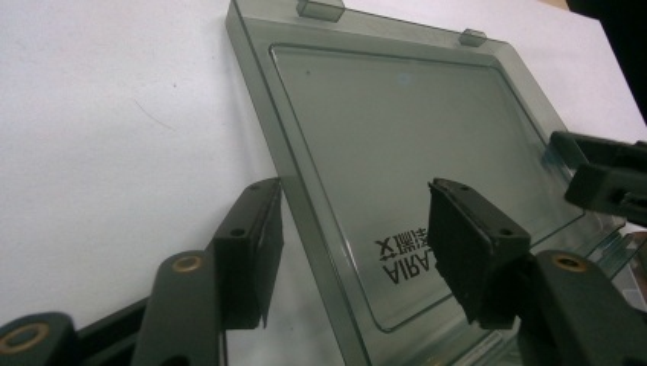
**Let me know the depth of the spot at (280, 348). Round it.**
4 inches

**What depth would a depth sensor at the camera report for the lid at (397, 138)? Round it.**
6 inches

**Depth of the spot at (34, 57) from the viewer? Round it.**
3 inches

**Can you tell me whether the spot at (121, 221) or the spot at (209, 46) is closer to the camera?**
the spot at (121, 221)

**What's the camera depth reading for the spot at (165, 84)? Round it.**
4 inches

